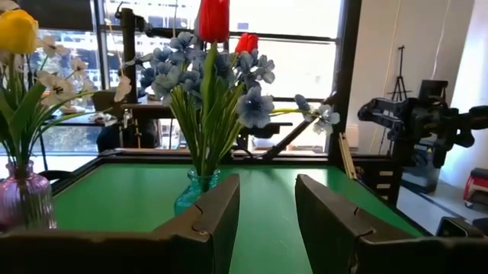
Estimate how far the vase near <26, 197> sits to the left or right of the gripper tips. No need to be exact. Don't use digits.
Left thirty-one centimetres
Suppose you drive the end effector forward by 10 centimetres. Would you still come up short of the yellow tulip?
Yep
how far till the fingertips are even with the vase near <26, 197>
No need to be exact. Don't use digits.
Eighteen centimetres
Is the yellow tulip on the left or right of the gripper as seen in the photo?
Left
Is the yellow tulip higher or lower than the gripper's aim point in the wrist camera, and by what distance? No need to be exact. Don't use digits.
Up eight centimetres
